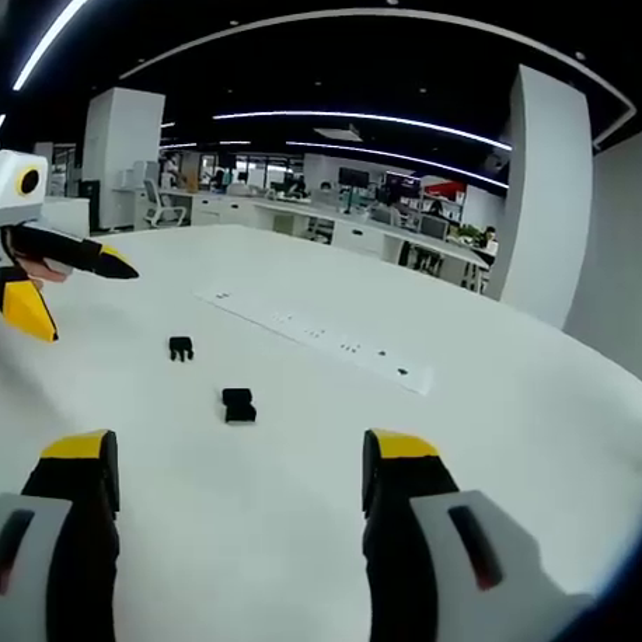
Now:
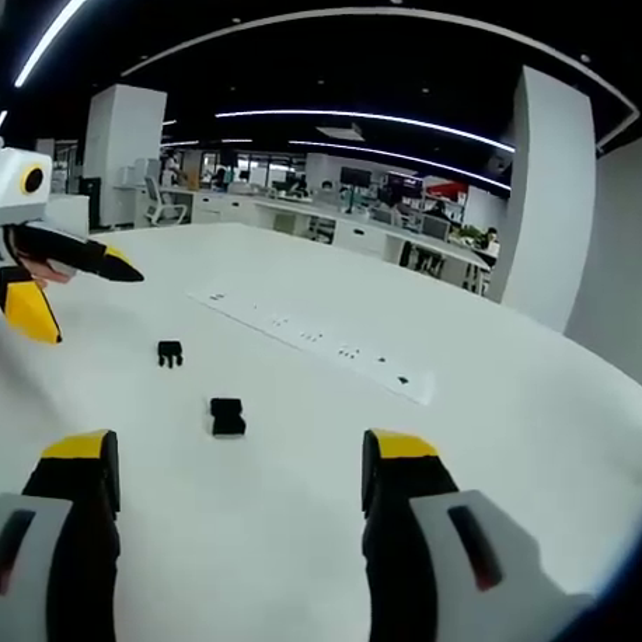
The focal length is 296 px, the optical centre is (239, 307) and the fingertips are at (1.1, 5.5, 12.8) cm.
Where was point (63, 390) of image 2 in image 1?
[61, 388]
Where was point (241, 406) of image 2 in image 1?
[251, 395]
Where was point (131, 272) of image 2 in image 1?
[126, 269]
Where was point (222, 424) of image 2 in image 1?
[233, 411]
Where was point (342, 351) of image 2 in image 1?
[344, 345]
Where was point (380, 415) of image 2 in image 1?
[381, 408]
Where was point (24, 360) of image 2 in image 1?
[22, 360]
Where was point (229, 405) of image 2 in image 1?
[239, 395]
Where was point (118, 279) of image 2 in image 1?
[114, 277]
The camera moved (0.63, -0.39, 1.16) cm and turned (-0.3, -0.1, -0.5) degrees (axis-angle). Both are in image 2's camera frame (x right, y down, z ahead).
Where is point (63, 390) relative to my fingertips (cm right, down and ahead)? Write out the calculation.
In image 1: (61, 388)
Lens distortion: too large to triangulate
Estimated depth ≈ 17.6 cm
Right of the camera ≈ -12.4 cm
Down from the camera ≈ 5.8 cm
From the fingertips = (right, down, depth) - fingertips = (-12.4, 5.8, 17.6) - (1.1, 5.5, 12.8) = (-13.5, 0.3, 4.8) cm
Between the fingers? no
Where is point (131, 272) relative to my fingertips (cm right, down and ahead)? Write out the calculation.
In image 1: (126, 269)
Lens distortion: small
With the camera's turn undone = (126, 269) rotated by (0.3, 0.1, 0.5) degrees = (127, 266)
Disparity in y = 266 - 272 = -6 px, too small to triangulate
Estimated depth ≈ 27.3 cm
Right of the camera ≈ -10.6 cm
Down from the camera ≈ -3.4 cm
From the fingertips = (right, down, depth) - fingertips = (-10.6, -3.4, 27.3) - (1.1, 5.5, 12.8) = (-11.7, -8.9, 14.5) cm
Between the fingers? no
